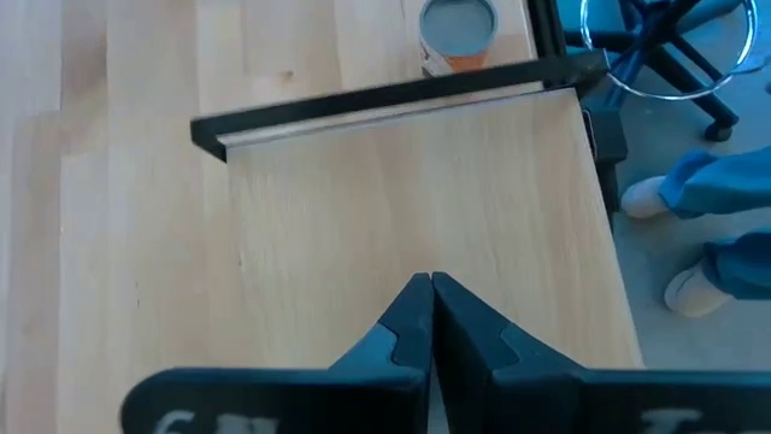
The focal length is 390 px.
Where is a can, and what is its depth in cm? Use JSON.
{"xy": [459, 22], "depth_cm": 32.4}
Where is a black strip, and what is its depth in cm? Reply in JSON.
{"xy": [555, 70], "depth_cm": 18.1}
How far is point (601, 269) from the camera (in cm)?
19.9
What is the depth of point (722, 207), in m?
0.866
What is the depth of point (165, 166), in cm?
37.3
